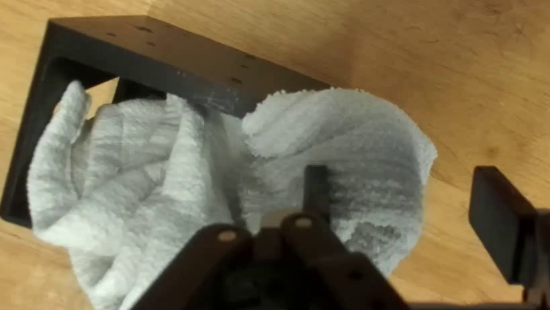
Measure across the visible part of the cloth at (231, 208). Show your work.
Actual size ≈ 14.0 cm
Endpoints: (28, 202), (422, 215)
Apparent size = sqrt((422 - 28)^2 + (215 - 202)^2) = 394 px
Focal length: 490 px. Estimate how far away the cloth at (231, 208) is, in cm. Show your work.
Depth = focal length * actual size / apparent size = 490 * 14.0 / 394 = 17.4 cm
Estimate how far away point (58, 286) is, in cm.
33.5
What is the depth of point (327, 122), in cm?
17.5
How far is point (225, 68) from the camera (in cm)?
22.3
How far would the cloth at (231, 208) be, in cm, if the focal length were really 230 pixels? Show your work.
Depth = focal length * actual size / apparent size = 230 * 14.0 / 394 = 8.2 cm
